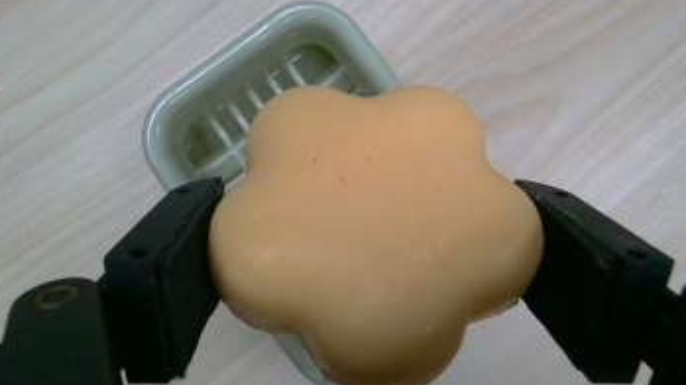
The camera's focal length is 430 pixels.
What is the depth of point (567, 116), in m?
0.18
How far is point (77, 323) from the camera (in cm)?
6.2
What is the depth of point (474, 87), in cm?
17.6
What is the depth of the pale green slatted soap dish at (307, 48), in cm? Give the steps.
True size: about 8.4 cm
Edge pixels: (150, 163), (361, 33)
Size in pixels = sqrt((361 - 150)^2 + (163 - 33)^2) = 248 px
Distance from the camera = focal length * true size / size in pixels = 430 * 8.4 / 248 = 14.6 cm
